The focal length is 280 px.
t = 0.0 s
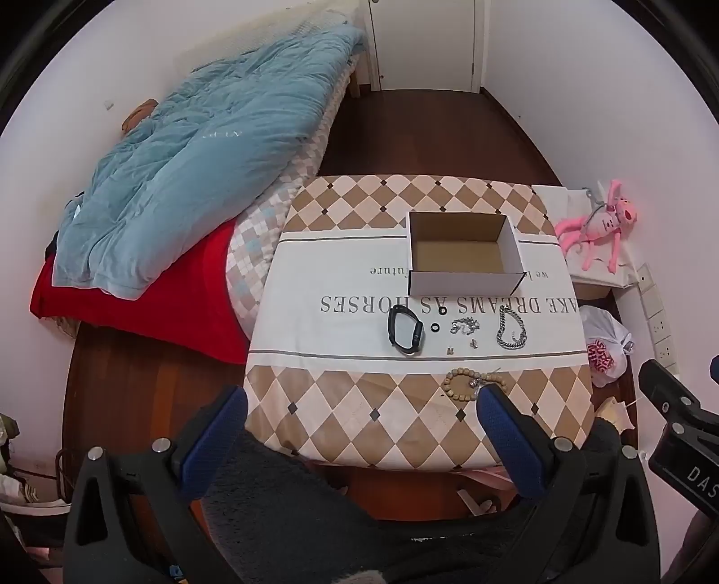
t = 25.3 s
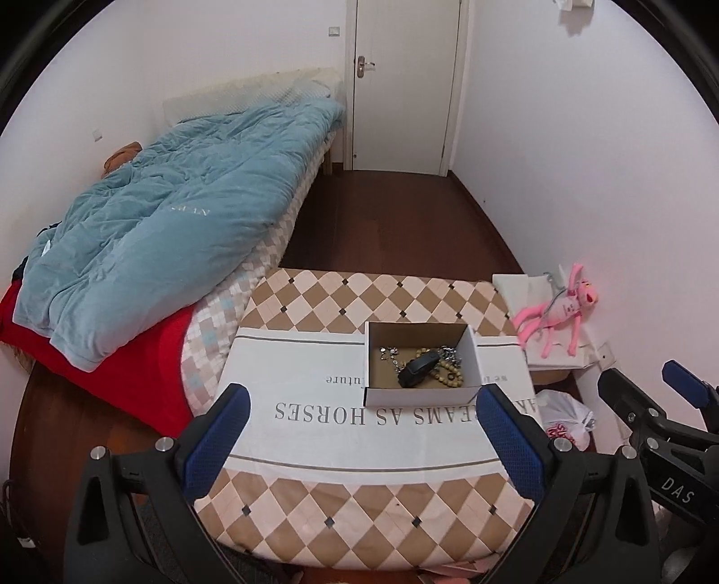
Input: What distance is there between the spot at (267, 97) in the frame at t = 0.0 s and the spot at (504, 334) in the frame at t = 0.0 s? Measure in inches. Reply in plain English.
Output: The real-world distance between the spot at (267, 97) in the frame at t = 0.0 s and the spot at (504, 334) in the frame at t = 0.0 s is approximately 30.8 inches.
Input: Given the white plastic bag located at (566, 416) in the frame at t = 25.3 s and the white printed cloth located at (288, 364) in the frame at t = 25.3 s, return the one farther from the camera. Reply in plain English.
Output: Out of the white plastic bag located at (566, 416) in the frame at t = 25.3 s and the white printed cloth located at (288, 364) in the frame at t = 25.3 s, the one further from the camera is the white plastic bag.
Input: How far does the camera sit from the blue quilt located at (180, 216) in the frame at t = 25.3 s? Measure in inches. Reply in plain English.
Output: The scene depth at the blue quilt located at (180, 216) in the frame at t = 25.3 s is 18.3 inches.
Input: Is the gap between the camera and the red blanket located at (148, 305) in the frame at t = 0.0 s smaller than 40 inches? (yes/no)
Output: Yes
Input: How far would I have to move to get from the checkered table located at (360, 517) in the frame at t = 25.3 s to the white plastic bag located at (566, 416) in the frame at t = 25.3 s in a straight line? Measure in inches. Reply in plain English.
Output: Between the checkered table located at (360, 517) in the frame at t = 25.3 s and the white plastic bag located at (566, 416) in the frame at t = 25.3 s, the distance is 29.7 inches.
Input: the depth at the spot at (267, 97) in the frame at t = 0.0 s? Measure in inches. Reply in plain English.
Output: Measured from the camera, the spot at (267, 97) in the frame at t = 0.0 s is 21.7 inches away.
